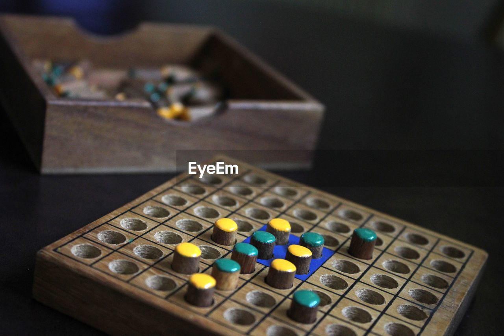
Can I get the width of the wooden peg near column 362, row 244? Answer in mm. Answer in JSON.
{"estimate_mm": 10}
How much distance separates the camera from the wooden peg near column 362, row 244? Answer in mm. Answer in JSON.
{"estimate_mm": 400}
